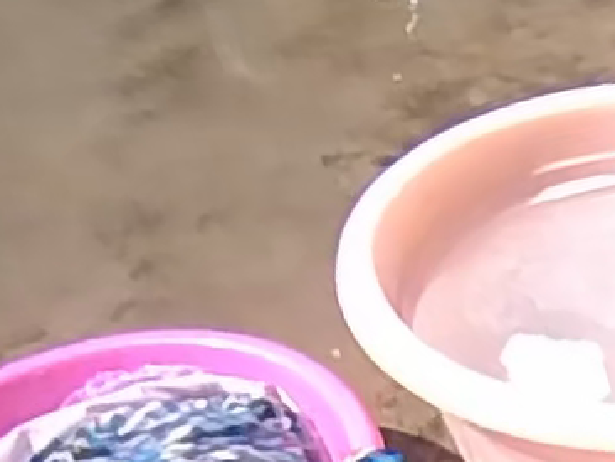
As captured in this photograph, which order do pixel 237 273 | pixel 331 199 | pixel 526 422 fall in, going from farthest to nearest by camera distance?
1. pixel 331 199
2. pixel 237 273
3. pixel 526 422

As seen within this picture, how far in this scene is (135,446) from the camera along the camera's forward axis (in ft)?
2.307

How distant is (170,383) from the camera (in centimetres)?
79.4

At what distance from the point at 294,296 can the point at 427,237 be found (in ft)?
0.654

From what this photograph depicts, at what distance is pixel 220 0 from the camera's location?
5.087 feet

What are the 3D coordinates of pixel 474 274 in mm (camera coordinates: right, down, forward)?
(115, 30, 831)

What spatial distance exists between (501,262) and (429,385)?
0.199m

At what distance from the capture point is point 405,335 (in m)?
0.685

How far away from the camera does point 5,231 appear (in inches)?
49.56

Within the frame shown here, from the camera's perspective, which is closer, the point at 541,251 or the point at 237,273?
the point at 541,251

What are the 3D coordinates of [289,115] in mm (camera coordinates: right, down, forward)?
(-19, -126, 1338)

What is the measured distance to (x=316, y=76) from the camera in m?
1.407

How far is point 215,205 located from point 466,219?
14.00 inches

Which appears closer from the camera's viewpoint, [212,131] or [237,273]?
[237,273]

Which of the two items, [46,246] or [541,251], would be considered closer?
[541,251]

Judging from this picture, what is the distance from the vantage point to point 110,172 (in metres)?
1.310

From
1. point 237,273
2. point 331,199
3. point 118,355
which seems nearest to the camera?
point 118,355

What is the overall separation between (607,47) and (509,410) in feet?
2.629

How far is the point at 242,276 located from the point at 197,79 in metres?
0.455

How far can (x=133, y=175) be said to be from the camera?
128.6 centimetres

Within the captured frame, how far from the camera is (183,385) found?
78.9cm

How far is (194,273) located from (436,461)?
12.84 inches

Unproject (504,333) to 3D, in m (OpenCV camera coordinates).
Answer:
(0.129, 0.067, 0.787)
